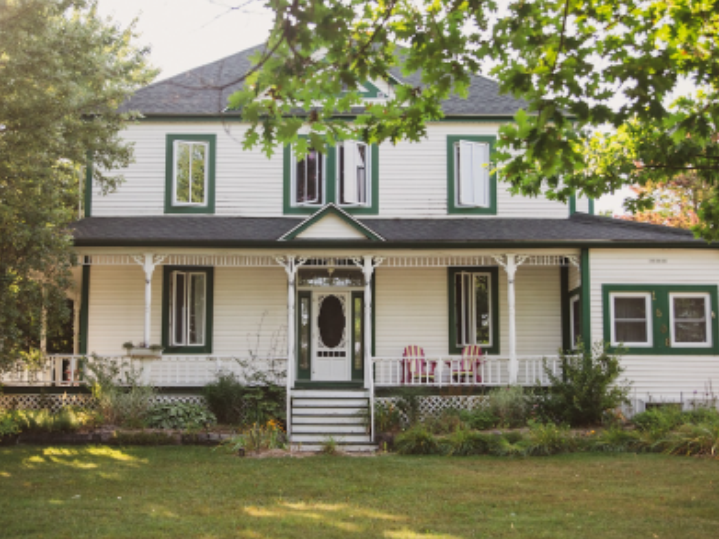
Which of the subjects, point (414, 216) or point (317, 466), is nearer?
point (317, 466)

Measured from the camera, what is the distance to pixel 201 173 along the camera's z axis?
18.1 metres

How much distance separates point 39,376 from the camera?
51.5 ft

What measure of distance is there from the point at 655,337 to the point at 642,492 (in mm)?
8179

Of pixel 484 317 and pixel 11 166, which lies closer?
pixel 11 166

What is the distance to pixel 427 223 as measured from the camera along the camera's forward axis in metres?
17.8

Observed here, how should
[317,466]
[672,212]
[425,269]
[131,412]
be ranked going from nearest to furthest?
[317,466] → [131,412] → [425,269] → [672,212]

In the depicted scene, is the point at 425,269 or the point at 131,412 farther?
the point at 425,269

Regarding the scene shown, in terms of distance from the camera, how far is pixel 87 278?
17.1m

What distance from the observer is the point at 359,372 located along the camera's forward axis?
17299 mm

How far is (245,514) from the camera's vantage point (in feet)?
24.3

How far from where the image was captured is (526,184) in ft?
24.9

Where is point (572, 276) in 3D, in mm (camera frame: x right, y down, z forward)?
(5092, 182, 17500)

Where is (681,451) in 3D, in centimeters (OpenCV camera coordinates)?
(556, 316, 1266)

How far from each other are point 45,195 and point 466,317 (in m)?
9.87

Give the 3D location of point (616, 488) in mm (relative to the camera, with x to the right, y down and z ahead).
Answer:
(3227, 2749, 9139)

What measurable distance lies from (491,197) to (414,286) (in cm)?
300

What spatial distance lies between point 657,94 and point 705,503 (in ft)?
17.0

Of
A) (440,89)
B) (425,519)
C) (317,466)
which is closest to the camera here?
(440,89)

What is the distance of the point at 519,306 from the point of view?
1769 centimetres

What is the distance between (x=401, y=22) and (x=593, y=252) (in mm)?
12313

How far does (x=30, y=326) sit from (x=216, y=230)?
4704 millimetres

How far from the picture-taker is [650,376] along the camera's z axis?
16226mm
